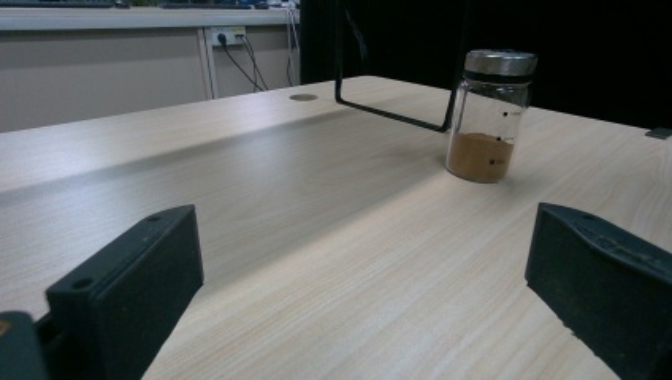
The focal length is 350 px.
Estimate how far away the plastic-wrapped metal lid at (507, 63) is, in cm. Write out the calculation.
Physical size ≈ 5.3 cm
Edge pixels: (465, 60), (534, 65)
Size in pixels = √((534 - 465)² + (65 - 60)²) = 69 px
Distance from the camera = focal length · physical size / size in pixels = 350 · 5.3 / 69 = 26.9 cm
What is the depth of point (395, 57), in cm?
138.4
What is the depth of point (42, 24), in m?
1.196
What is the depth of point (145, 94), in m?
1.492
